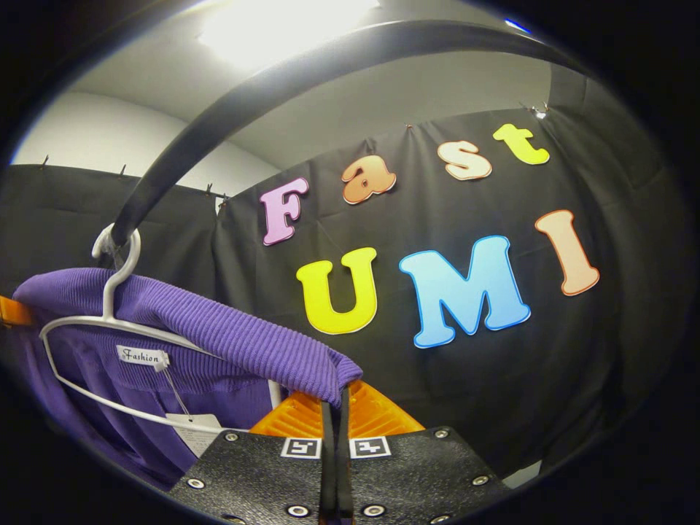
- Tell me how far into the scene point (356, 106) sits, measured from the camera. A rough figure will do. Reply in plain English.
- 1815 mm or so.
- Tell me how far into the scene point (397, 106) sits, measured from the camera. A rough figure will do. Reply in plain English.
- 1859 mm or so.
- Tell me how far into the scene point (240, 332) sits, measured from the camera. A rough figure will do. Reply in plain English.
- 115 mm or so.
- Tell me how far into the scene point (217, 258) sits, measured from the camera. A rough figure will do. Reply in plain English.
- 1062 mm or so.
